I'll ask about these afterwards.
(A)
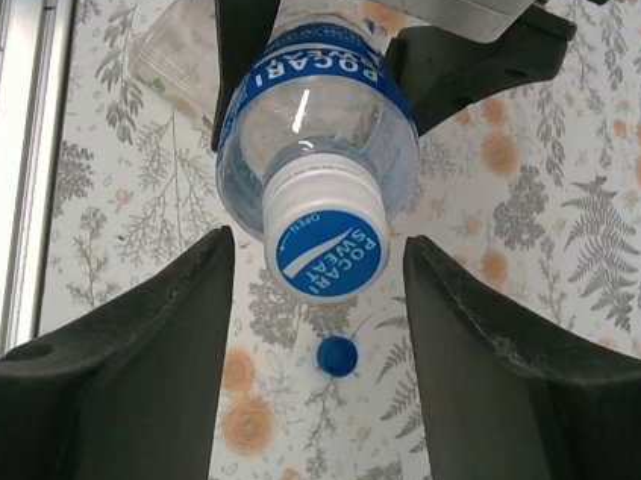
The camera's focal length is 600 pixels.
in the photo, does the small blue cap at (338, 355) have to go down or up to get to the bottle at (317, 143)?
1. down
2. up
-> 2
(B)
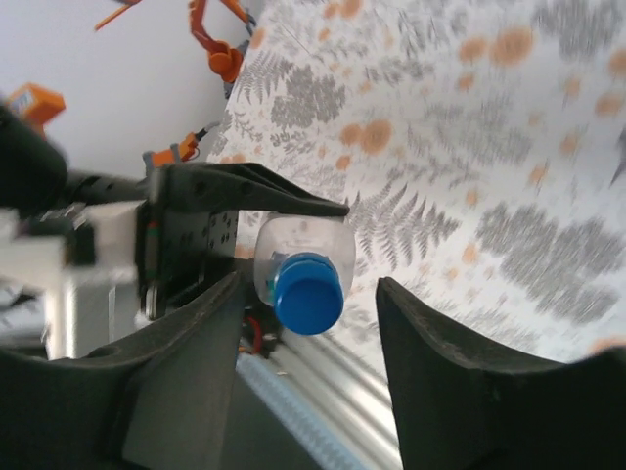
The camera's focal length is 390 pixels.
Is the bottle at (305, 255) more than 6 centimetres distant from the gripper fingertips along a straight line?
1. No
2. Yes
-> 1
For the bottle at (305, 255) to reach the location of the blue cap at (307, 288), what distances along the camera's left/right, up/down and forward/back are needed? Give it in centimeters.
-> Right by 0.1 centimetres, then down by 1.3 centimetres, then back by 1.8 centimetres
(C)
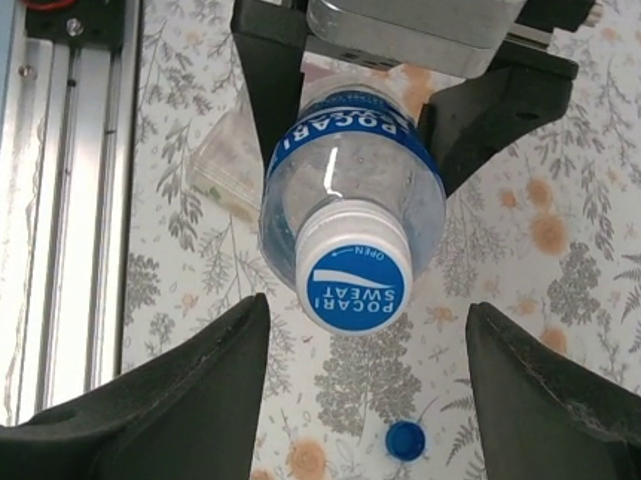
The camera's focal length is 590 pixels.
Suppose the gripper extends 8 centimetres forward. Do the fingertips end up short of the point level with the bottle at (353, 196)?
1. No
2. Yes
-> 1
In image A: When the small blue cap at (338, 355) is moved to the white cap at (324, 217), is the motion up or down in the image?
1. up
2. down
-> 1
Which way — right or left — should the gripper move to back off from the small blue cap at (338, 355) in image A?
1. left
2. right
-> 1
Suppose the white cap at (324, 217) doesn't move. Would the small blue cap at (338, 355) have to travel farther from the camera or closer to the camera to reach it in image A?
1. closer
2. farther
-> 1
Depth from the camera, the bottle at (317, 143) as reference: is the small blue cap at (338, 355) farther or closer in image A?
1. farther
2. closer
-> 1
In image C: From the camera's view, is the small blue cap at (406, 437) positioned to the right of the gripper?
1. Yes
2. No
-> 1
